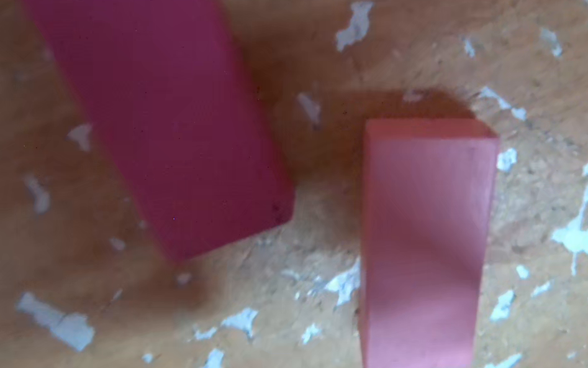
Question: Which one is less deep in the scene, the surface at (487, 148) or the surface at (212, 345)?
Answer: the surface at (487, 148)

Question: depth of the surface at (143, 12)
Answer in centimetres.
Answer: approximately 7.7 cm

Question: Give me the range from the camera to the surface at (348, 235). Answer in centimetres.
Answer: approximately 10.7 cm

Question: What distance separates the surface at (197, 57) from the camera? Answer in centimetres.
Answer: approximately 7.9 cm

Question: depth of the surface at (87, 321)
Answer in centimetres.
Answer: approximately 12.0 cm

